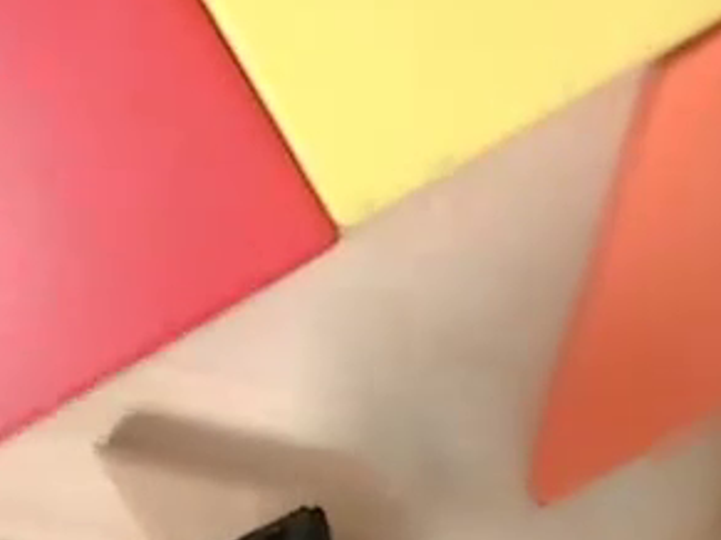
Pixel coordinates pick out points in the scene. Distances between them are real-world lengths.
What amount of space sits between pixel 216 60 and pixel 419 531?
6.0 centimetres

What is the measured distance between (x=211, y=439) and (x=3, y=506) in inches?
1.05

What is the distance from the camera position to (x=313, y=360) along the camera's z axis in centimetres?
12.7

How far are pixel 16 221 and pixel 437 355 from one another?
4.7 cm

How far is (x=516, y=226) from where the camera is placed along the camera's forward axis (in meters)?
0.122

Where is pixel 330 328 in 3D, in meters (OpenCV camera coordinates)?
(-0.003, 0.007, 0.126)

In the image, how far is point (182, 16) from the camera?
111 millimetres

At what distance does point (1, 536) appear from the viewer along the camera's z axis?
0.133m

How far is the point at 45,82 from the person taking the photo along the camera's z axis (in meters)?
0.113

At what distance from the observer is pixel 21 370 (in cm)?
12.1

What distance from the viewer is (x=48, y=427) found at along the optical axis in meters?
0.130

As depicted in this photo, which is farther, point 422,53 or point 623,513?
point 623,513

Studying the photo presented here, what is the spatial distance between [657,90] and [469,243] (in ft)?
0.082

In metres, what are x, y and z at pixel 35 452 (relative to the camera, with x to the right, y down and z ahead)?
(-0.038, 0.021, 0.131)

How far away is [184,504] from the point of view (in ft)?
0.430

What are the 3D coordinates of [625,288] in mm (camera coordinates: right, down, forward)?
(28, 2, 119)

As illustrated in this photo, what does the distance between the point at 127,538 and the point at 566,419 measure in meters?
0.054

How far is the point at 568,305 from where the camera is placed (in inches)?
4.87

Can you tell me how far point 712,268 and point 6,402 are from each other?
0.252 feet
